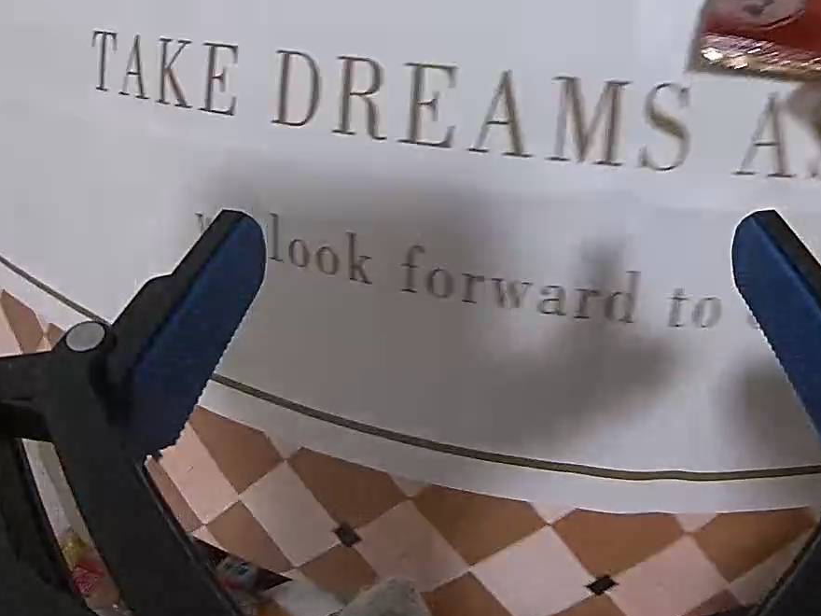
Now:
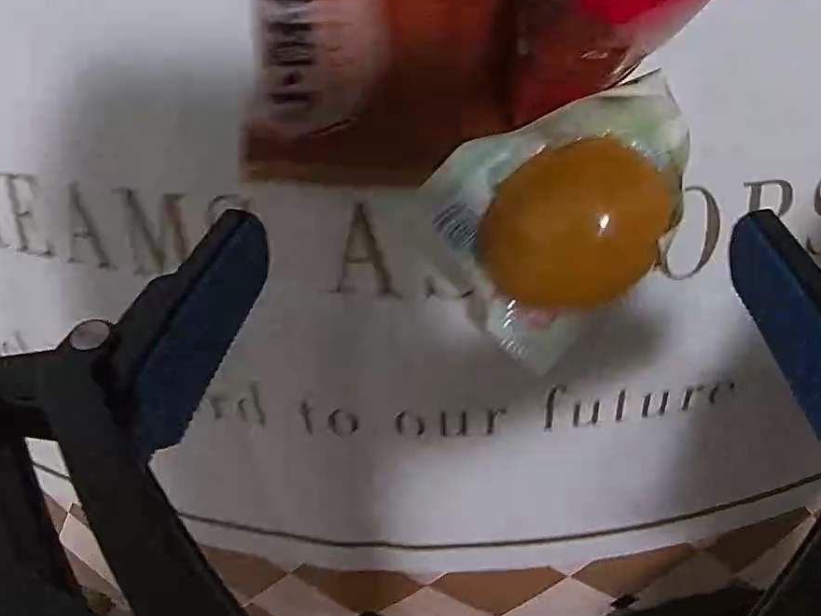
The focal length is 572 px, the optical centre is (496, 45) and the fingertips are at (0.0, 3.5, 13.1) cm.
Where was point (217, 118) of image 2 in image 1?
[674, 18]
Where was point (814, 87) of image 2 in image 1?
out of view
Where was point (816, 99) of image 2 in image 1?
out of view
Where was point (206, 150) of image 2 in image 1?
[660, 44]
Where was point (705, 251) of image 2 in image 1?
out of view
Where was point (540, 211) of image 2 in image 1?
out of view
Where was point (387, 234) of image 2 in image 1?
[787, 124]
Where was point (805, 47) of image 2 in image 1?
out of view
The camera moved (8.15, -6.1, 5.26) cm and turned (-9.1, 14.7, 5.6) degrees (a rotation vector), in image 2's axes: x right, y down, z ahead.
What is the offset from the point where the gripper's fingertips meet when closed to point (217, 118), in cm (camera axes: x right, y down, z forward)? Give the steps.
Same point in image 1: (674, 18)
Lens distortion: too large to triangulate
Depth by eye ≈ 13.7 cm
Right of the camera ≈ -7.3 cm
Down from the camera ≈ 1.9 cm
From the fingertips = (right, down, depth) - fingertips = (-7.3, 1.9, 13.7) - (0.0, 3.5, 13.1) = (-7.3, -1.6, 0.6) cm
Between the fingers? no
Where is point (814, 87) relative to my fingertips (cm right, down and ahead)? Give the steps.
Same point in image 1: out of view, so can't triangulate
Depth by eye ≈ 14.8 cm
Right of the camera ≈ 9.3 cm
Down from the camera ≈ 1.2 cm
From the fingertips = (right, down, depth) - fingertips = (9.3, 1.2, 14.8) - (0.0, 3.5, 13.1) = (9.3, -2.3, 1.7) cm
Between the fingers? no
